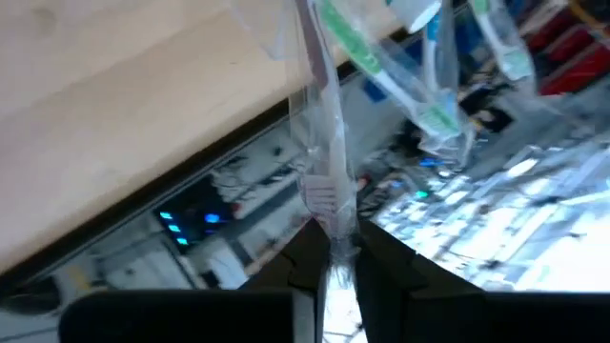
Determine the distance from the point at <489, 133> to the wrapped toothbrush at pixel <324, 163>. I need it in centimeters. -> 518.4
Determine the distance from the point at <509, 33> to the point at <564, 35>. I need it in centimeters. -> 431.3
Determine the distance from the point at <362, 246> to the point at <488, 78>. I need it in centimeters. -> 293.3
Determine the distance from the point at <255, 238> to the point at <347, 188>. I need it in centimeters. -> 256.6
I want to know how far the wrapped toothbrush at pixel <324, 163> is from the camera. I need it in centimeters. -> 10.7
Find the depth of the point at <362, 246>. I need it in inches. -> 3.3
